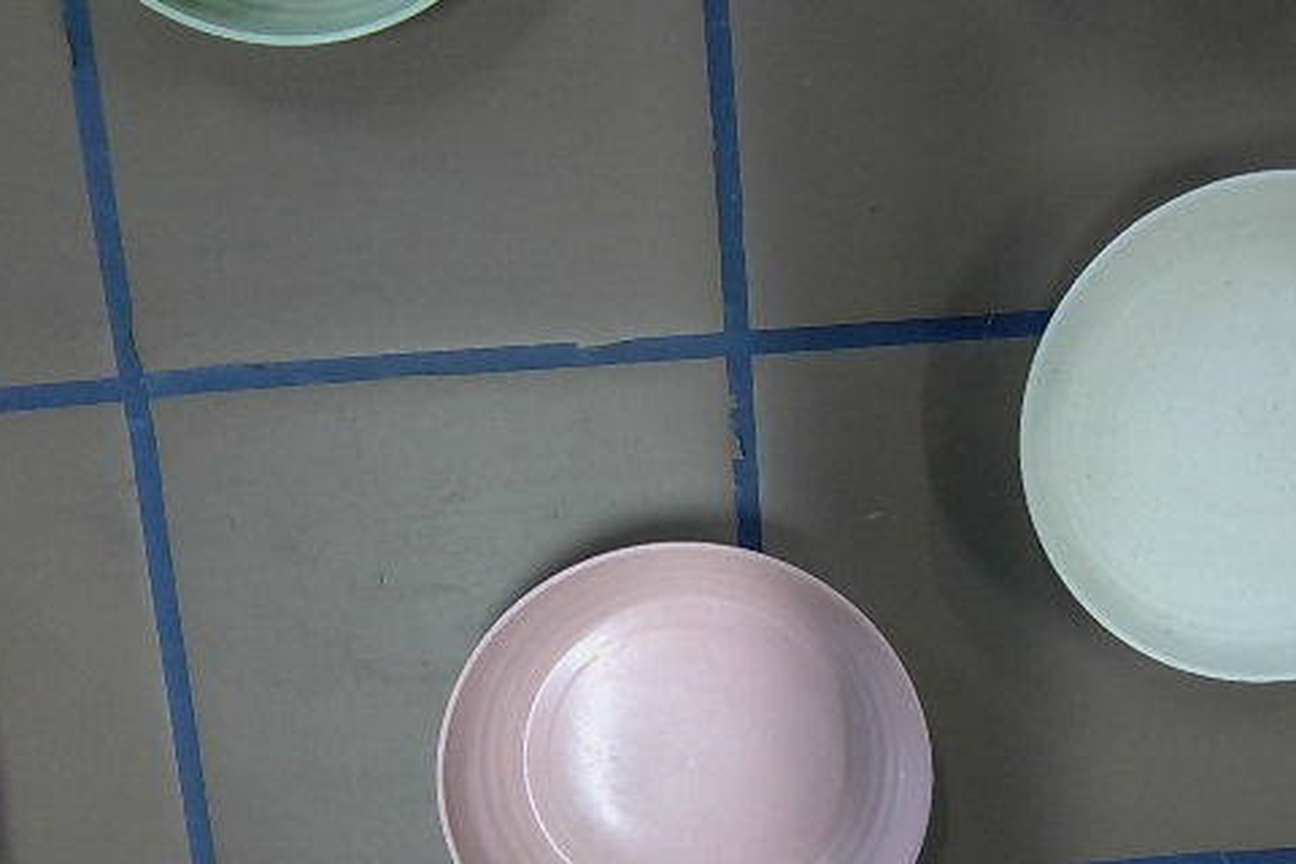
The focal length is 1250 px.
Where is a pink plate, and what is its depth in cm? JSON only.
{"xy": [687, 751], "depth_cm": 53.1}
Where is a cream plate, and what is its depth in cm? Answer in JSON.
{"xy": [1275, 414], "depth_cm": 50.8}
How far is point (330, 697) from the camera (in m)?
0.526
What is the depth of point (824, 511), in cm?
51.7
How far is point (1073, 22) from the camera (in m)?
0.485
